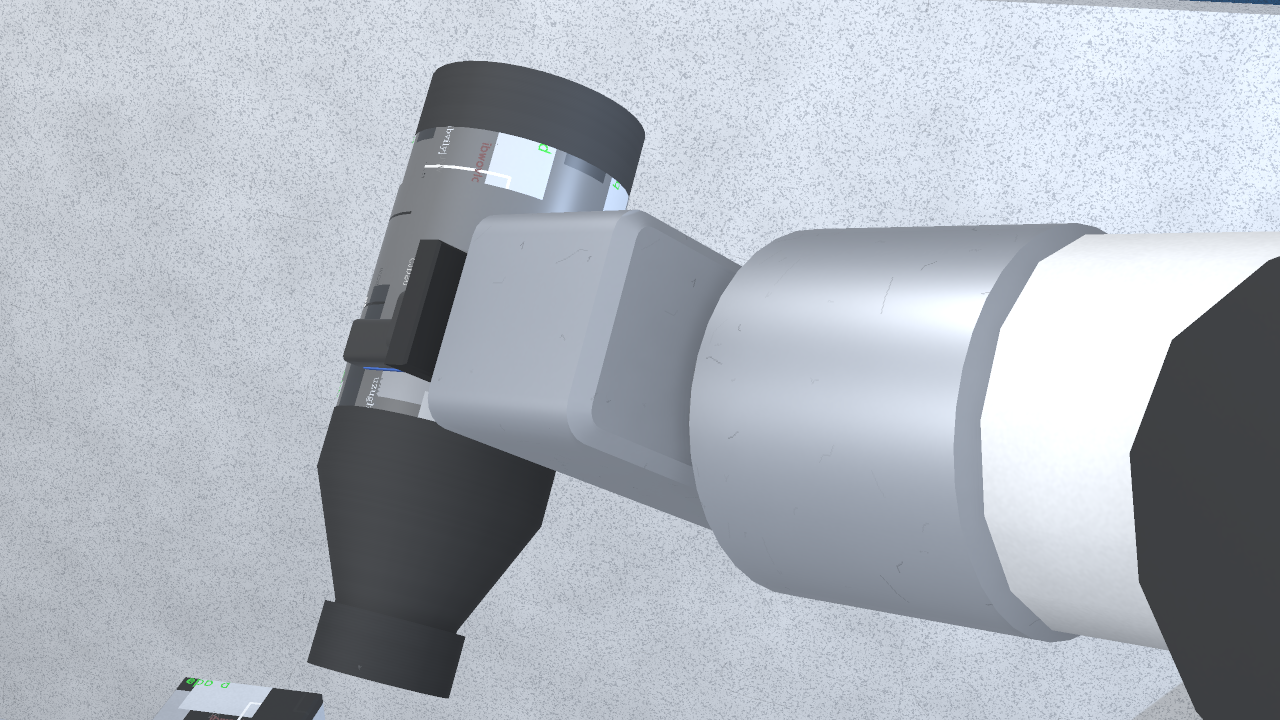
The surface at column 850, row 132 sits 80.9 cm from the camera.
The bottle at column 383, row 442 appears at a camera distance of 32.6 cm.
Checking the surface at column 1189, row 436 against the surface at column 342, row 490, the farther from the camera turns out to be the surface at column 342, row 490.
